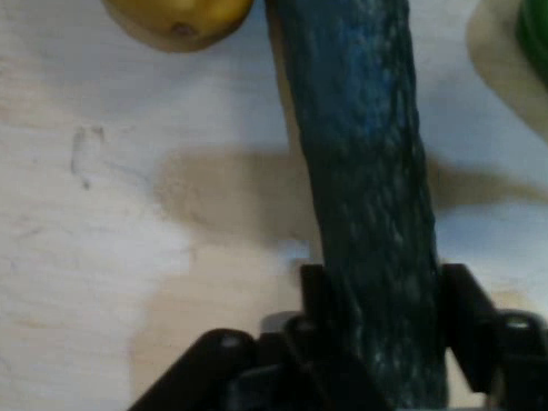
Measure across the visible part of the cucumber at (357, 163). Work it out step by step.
Real size ≈ 3.2 cm
Endpoints: (309, 169), (424, 155)
Apparent size = √((424 − 309)² + (169 − 155)²) = 116 px
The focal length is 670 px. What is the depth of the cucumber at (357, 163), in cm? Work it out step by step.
Distance = focal length × real size / apparent size = 670 × 3.2 / 116 = 18.5 cm
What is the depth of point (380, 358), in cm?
17.7
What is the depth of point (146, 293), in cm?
22.8
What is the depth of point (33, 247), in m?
0.233
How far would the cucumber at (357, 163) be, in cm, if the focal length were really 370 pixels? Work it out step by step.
Distance = focal length × real size / apparent size = 370 × 3.2 / 116 = 10.2 cm
